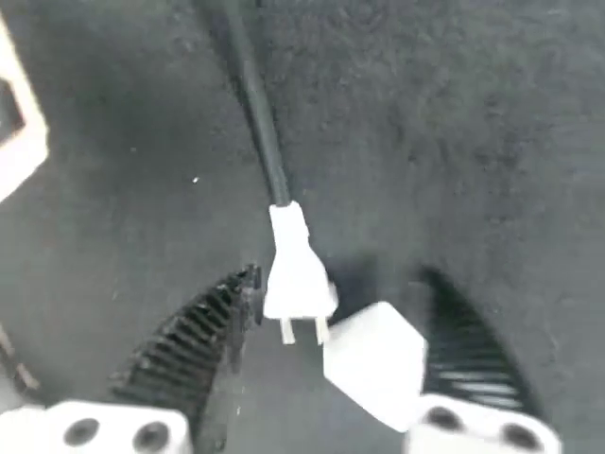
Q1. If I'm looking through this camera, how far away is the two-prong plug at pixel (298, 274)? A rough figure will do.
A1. 0.14 m.

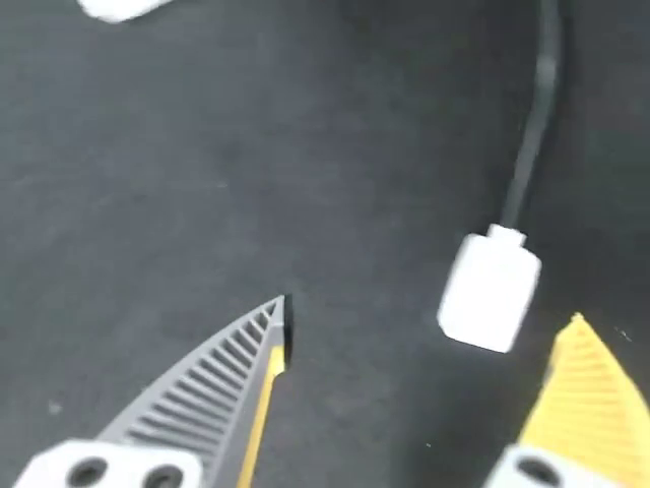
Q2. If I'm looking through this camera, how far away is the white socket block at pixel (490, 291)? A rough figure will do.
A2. 0.21 m.

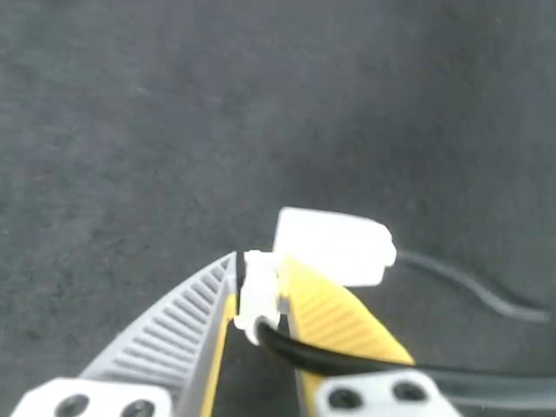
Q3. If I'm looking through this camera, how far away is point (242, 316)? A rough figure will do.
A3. 0.12 m.

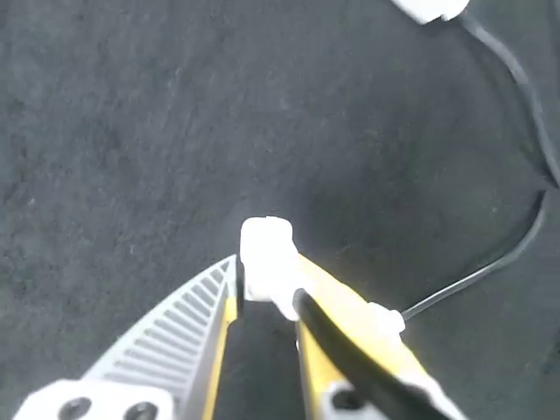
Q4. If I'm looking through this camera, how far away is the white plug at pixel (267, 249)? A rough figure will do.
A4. 0.13 m.

